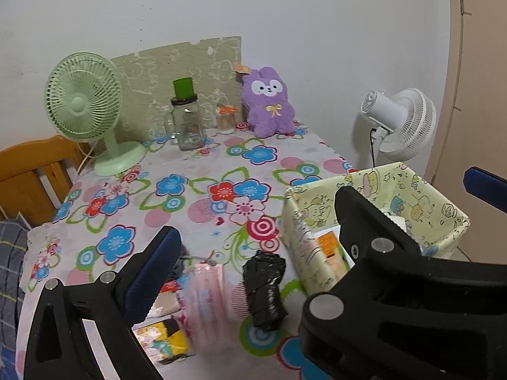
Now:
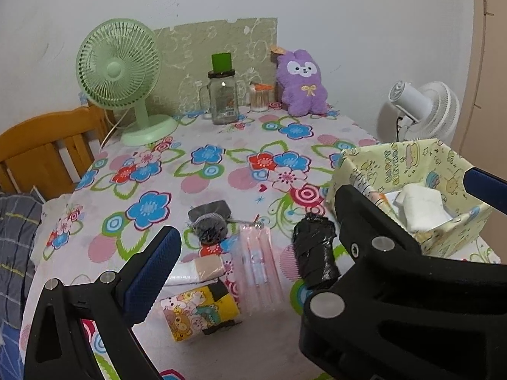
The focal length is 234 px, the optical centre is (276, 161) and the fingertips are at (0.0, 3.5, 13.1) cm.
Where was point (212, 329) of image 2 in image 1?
[167, 360]
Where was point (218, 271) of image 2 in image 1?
[173, 307]
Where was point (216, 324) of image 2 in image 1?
[170, 357]
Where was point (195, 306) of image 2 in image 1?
[152, 339]
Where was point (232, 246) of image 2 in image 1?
[187, 283]
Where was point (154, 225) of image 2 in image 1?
[120, 260]
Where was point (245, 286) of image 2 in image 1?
[195, 323]
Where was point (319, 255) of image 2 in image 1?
[264, 296]
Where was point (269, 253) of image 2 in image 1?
[219, 291]
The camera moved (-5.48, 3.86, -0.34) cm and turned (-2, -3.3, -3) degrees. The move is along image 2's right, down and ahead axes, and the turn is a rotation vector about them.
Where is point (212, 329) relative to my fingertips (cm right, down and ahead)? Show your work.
Same point in image 1: (167, 360)
Lens distortion: too large to triangulate
Depth: about 17.7 cm
Right of the camera: about -6.1 cm
Down from the camera: about 16.2 cm
From the fingertips = (right, down, depth) - fingertips = (-6.1, 16.2, 17.7) - (0.0, 3.5, 13.1) = (-6.1, 12.7, 4.6) cm
Between the fingers? no
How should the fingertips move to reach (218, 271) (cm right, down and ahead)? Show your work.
Same point in image 1: (173, 307)
Lens distortion: too large to triangulate
Depth: about 24.2 cm
Right of the camera: about -6.6 cm
Down from the camera: about 12.6 cm
From the fingertips = (right, down, depth) - fingertips = (-6.6, 12.6, 24.2) - (0.0, 3.5, 13.1) = (-6.6, 9.1, 11.1) cm
Between the fingers? no
